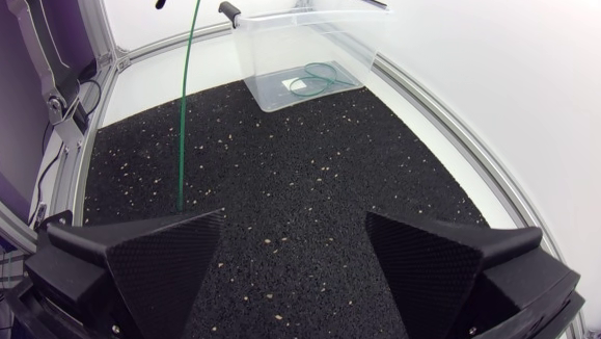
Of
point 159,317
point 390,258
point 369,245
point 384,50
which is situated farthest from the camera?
point 384,50

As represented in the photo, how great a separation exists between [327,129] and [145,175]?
0.306 meters

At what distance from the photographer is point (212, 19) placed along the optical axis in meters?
0.641

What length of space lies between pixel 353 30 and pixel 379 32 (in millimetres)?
64

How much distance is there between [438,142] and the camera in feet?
1.298

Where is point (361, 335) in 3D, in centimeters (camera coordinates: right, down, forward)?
(6.6, 18.0, 20.3)

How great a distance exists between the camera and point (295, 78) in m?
0.373

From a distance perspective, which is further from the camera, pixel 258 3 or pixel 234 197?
pixel 258 3

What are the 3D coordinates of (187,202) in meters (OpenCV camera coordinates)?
(-0.153, 0.046, 0.292)

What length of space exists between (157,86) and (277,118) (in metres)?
0.345

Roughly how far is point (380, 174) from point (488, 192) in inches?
8.99

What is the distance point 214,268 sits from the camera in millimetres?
243

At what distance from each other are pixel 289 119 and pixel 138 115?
31.8cm

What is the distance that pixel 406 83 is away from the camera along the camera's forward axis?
46.2cm

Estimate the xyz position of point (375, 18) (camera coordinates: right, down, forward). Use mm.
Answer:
(122, -241, 310)

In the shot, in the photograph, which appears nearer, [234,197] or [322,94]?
[234,197]

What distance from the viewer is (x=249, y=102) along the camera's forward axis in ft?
1.386

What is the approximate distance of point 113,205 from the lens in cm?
27.6

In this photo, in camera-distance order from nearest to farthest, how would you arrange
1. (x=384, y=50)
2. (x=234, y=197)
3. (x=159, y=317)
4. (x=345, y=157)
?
(x=159, y=317), (x=234, y=197), (x=345, y=157), (x=384, y=50)

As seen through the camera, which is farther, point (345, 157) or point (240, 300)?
point (345, 157)

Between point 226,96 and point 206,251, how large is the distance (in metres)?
0.405

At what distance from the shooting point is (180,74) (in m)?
0.512

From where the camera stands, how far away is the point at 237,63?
0.539 meters
